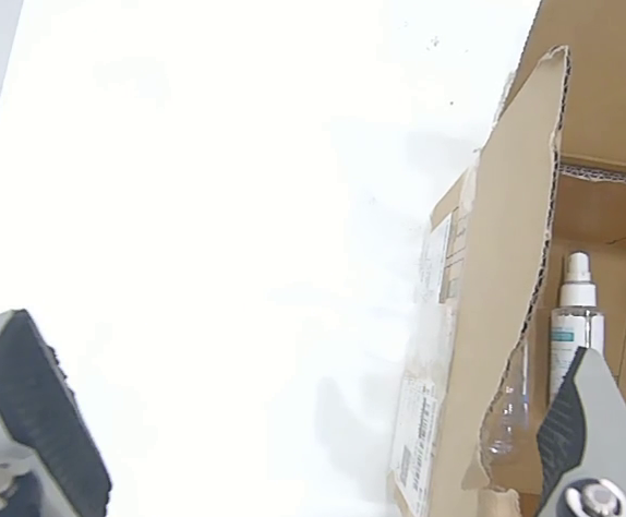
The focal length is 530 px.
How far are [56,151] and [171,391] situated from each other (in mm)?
233

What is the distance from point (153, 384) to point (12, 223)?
189mm

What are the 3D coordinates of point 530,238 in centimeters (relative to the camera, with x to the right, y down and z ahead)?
(7.5, -0.7, 18.0)

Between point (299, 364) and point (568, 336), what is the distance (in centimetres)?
21.8

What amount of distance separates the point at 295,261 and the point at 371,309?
77 millimetres

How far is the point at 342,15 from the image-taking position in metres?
0.481

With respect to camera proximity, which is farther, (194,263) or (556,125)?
(194,263)

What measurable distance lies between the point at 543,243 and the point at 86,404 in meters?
0.403

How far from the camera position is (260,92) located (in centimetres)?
47.2

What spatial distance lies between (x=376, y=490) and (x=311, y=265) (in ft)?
0.660

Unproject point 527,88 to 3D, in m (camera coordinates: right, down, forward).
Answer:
(0.080, -0.063, 0.203)

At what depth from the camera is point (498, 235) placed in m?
0.210

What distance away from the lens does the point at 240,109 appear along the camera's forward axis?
470 mm

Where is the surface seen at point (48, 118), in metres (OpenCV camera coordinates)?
(-0.232, -0.123, 0.470)

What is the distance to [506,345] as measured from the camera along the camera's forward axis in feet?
0.584

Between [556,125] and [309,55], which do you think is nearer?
[556,125]

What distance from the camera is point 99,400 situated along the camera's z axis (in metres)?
0.438

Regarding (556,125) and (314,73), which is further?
(314,73)

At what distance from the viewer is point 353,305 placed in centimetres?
44.7

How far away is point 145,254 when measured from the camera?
0.454 m

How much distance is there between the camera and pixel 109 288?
1.479ft
